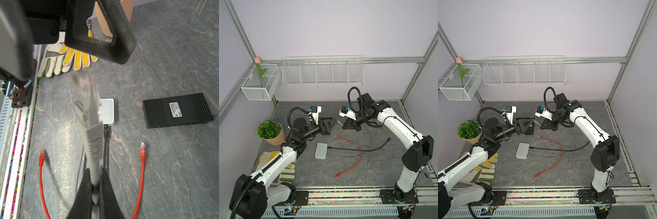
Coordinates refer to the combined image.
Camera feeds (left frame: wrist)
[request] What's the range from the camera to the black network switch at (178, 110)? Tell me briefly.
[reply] It's roughly 11.9 inches from the lens.
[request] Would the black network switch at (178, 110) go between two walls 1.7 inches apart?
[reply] nope
